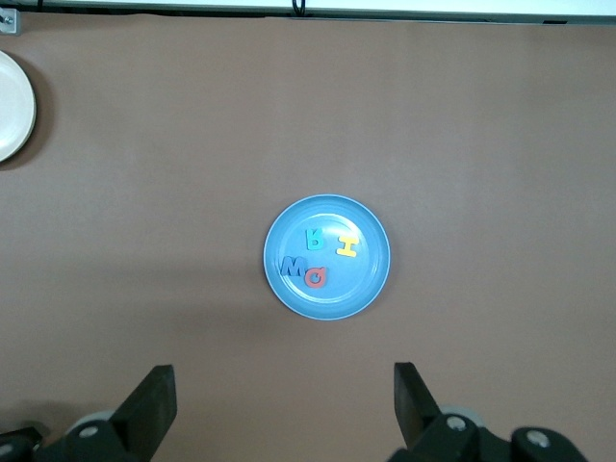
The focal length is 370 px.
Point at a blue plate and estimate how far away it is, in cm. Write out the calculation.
Location: (325, 252)
Endpoints: (326, 194), (326, 320)
Apparent size = 320 - 194 = 126 px
Real size: about 19.7 cm
Depth = focal length * real size / apparent size = 370 * 19.7 / 126 = 57.8 cm
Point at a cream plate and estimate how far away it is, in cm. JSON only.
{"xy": [17, 105], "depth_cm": 61.4}
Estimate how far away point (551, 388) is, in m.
0.60
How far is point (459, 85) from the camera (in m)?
0.60
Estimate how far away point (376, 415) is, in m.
0.60
